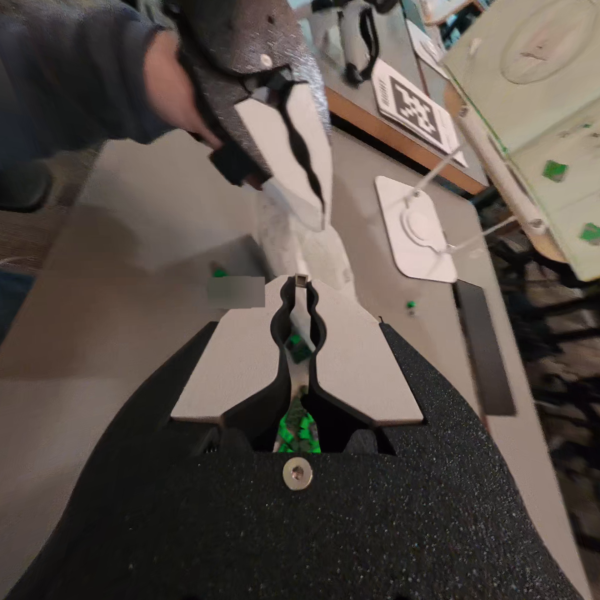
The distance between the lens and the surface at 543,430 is one hundred sixty-seven centimetres.
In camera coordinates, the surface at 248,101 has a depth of fourteen centimetres.
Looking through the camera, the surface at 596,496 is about one hundred seventy centimetres away.
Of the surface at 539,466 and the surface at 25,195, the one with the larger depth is the surface at 539,466.
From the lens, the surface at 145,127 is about eighteen centimetres away.
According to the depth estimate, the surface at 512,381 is forty-eight centimetres from the camera.
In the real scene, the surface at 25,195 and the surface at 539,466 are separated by eighty-two centimetres, point to point.
